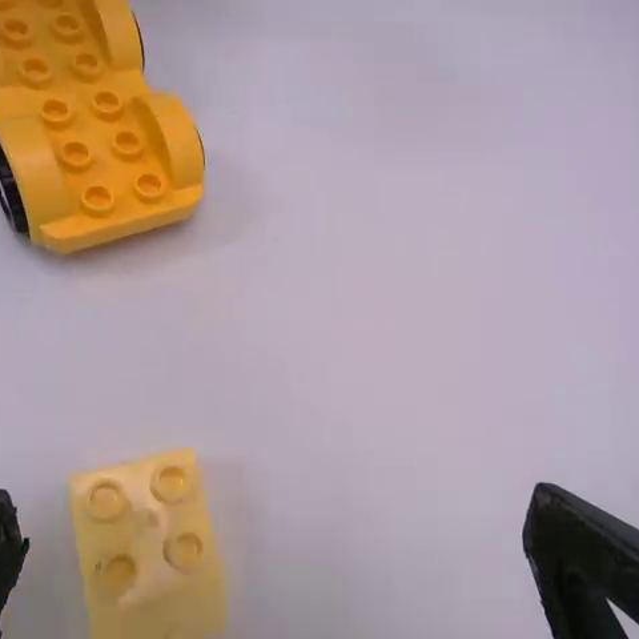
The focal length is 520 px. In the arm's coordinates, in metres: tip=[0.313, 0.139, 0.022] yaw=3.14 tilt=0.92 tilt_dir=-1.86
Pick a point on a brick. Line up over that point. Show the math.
Brick: pixel (155, 597)
Spot straight below the gripper: (216, 527)
Error right in the image ≈ -0.014 m
Error up in the image ≈ -0.016 m
Image right, in the arm's axes = (cos(yaw), sin(yaw)) = (cos(3.14), sin(3.14)) = (-1.000, 0.002)
Image up, in the arm's axes = (-sin(yaw), cos(yaw)) = (-0.002, -1.000)
Move = error right × image right + error up × image up = -0.014 × (-1.000, 0.002) + (-0.016) × (-0.002, -1.000) = (0.014, 0.016) m
New position = tip + move = (0.313, 0.139) + (0.014, 0.016) = (0.327, 0.155) m
Distance to move = √(0.014² + 0.016²) = 0.021 m
Lined up before the move (within 0.02 m)? 0.021 ≥ 0.02, so no
